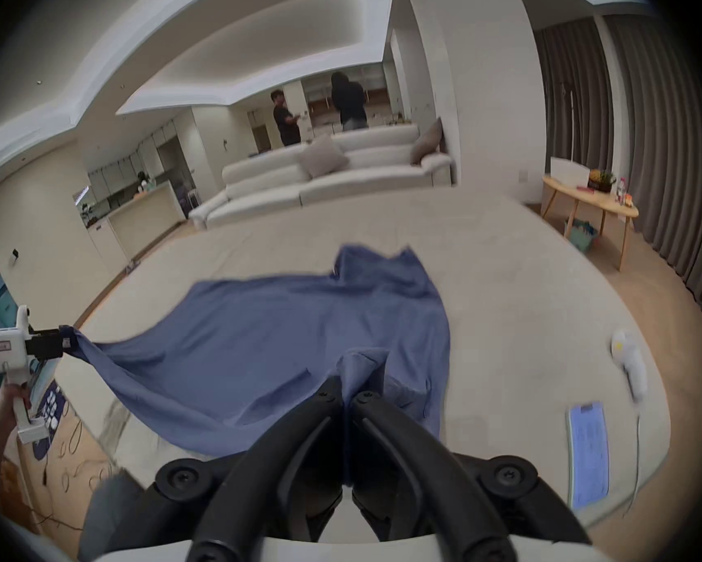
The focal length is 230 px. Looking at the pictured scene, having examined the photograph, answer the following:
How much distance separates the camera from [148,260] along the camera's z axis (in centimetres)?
106.7

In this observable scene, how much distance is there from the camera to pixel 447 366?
301 millimetres

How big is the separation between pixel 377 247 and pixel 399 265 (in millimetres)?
131

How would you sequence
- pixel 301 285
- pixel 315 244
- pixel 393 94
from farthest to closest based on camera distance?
pixel 393 94 → pixel 315 244 → pixel 301 285

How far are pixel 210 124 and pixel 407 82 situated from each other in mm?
4335

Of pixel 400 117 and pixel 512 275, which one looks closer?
pixel 512 275

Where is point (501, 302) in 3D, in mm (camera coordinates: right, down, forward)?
(276, 37, 369)

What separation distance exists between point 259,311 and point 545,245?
722 millimetres

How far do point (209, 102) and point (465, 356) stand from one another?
6.280 m

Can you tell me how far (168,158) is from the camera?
407.5cm

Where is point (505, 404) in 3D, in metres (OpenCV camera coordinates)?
(0.205, 0.161, 0.235)

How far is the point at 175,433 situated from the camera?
0.791 feet

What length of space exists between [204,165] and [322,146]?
3690 mm

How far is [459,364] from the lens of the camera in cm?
30.1

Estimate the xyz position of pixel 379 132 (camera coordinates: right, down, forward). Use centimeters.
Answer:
(30.0, -153.3, 209.2)

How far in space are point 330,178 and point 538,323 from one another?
6.905 ft

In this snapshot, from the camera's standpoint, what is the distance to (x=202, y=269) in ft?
2.376

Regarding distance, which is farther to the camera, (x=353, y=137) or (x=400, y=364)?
(x=353, y=137)

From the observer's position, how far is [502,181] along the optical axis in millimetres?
1511

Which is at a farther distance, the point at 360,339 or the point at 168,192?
the point at 168,192

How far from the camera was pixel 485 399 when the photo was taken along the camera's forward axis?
250 mm

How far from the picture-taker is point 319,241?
2.279 ft

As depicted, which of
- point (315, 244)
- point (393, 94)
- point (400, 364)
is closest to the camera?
point (400, 364)
